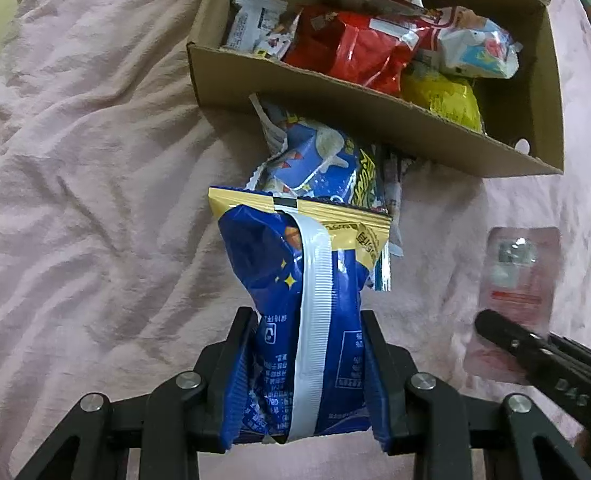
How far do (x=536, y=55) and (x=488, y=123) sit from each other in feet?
0.304

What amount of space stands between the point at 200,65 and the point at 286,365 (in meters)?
0.147

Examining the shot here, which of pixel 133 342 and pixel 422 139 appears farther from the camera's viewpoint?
pixel 422 139

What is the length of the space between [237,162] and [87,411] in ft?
0.569

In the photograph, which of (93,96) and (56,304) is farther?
(93,96)

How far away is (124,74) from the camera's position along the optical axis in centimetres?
20.2

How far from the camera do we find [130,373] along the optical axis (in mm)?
154

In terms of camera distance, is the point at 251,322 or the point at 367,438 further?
the point at 367,438

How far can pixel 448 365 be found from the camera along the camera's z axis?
20.7cm

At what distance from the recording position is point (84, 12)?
0.199m

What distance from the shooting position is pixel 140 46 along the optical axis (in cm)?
20.9

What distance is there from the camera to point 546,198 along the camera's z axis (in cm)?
30.0

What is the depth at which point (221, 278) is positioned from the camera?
18.3 centimetres

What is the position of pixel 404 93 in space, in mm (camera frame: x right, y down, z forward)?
(83, -113, 226)

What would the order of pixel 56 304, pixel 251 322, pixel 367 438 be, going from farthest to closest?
pixel 367 438, pixel 56 304, pixel 251 322

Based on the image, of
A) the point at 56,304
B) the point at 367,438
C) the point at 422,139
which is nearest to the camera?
the point at 56,304

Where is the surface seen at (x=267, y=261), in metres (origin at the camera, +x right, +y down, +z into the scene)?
(-0.008, 0.006, 0.096)

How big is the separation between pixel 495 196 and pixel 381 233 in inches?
8.92

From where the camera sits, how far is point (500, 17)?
229 millimetres

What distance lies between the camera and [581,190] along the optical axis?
325 mm

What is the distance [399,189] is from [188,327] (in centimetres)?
16.4

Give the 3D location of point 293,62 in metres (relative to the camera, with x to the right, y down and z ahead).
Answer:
(-0.002, -0.123, 0.206)

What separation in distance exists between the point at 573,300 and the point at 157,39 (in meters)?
0.482
